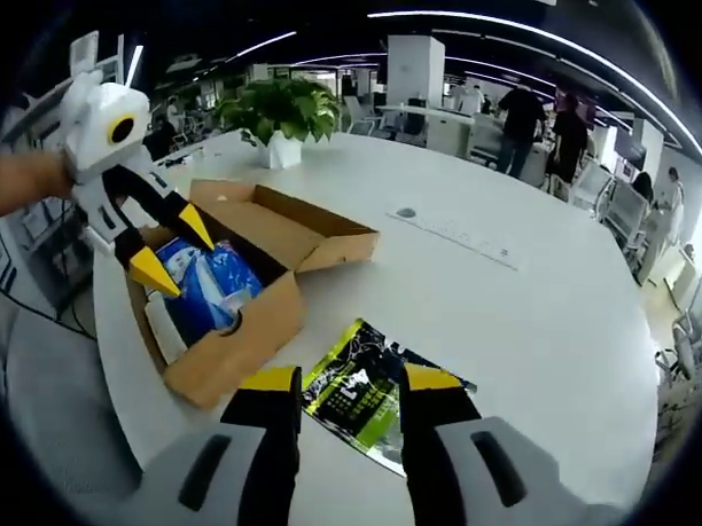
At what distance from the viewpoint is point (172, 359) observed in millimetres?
161

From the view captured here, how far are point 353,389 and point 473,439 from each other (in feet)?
0.623

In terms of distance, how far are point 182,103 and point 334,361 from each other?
6.999 metres

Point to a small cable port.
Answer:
(406,213)

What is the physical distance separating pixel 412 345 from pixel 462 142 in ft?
10.118

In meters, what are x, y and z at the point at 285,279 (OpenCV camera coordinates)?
(-0.059, 0.014, 0.210)

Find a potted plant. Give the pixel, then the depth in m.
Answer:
(282,110), 0.544 m

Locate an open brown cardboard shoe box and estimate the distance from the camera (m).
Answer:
[240, 335], 0.187 m

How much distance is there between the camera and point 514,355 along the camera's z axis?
0.233 metres

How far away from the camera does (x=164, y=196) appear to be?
0.161 metres

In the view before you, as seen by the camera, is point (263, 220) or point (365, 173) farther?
point (365, 173)

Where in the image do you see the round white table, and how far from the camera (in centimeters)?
[533, 322], 26.6 centimeters

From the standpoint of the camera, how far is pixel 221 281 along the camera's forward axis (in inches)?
9.18

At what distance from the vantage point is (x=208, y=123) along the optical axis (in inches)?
178.20

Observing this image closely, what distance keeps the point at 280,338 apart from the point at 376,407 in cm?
12.2

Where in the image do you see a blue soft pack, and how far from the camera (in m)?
(211, 282), 0.225 m

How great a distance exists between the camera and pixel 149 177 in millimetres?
151

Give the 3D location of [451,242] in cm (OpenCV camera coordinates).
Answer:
(17.9, -3.7, 40.6)

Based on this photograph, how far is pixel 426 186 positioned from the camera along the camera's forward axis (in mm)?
596

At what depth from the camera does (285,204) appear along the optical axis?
424 millimetres

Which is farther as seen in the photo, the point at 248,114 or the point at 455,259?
the point at 248,114
